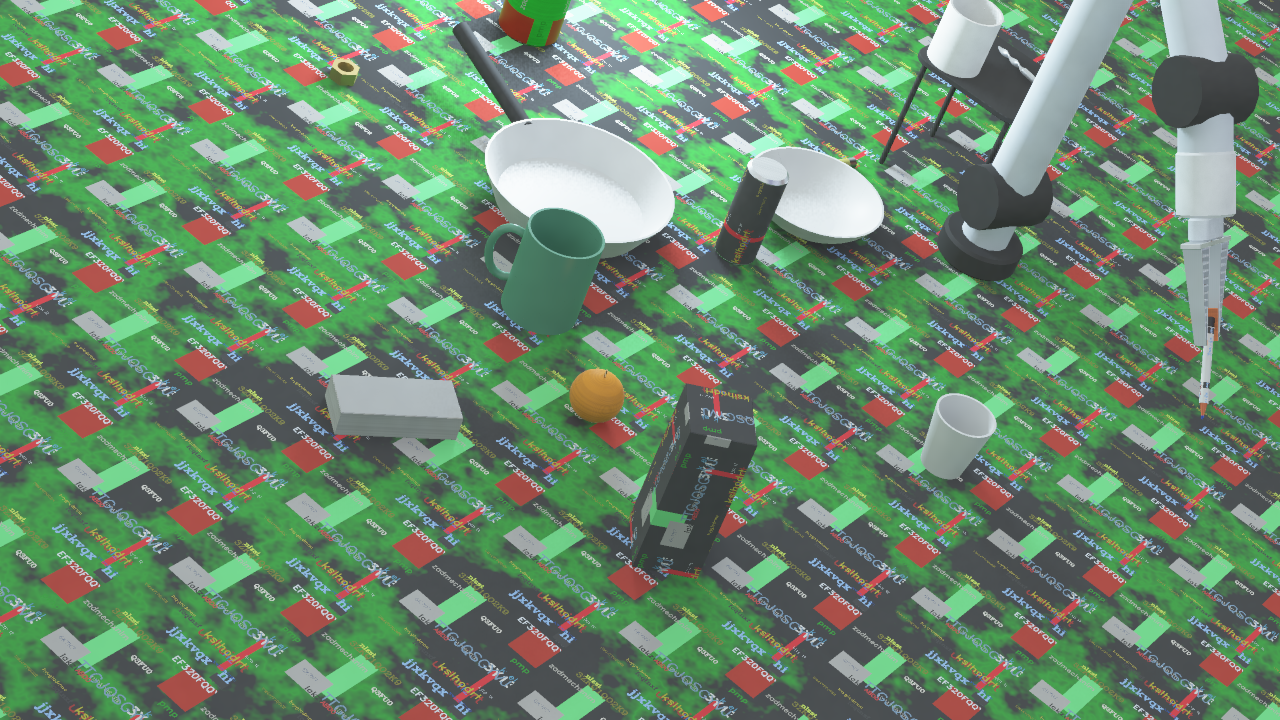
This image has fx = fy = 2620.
the box at [393, 407] depth (from camera) = 277 cm
the pen at [1206, 367] depth (from camera) = 305 cm
pixel [792, 183] depth (from camera) = 337 cm
pixel [1007, 18] depth (from camera) = 390 cm
the bowl at [824, 198] depth (from camera) = 338 cm
pixel [777, 152] depth (from camera) = 336 cm
pixel [823, 534] depth from viewpoint = 288 cm
more distant of pixel [578, 193] / pixel [1092, 94] = Pixel [1092, 94]
